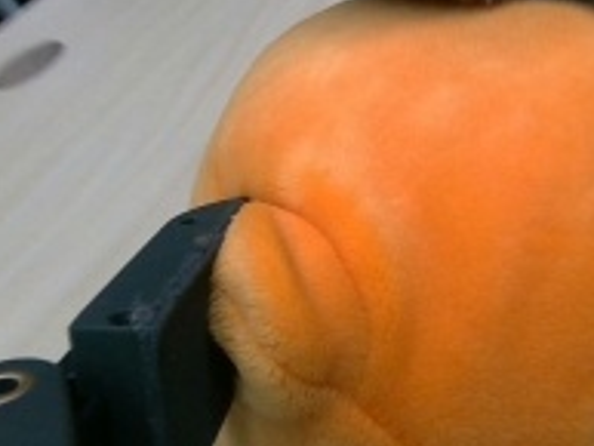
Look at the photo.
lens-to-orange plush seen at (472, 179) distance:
8.0 centimeters.
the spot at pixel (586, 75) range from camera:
10.0 centimeters.
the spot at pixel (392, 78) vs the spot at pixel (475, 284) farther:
The spot at pixel (392, 78).
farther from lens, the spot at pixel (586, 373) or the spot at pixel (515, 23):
The spot at pixel (515, 23).
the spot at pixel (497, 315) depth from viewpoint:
7.7 centimeters.
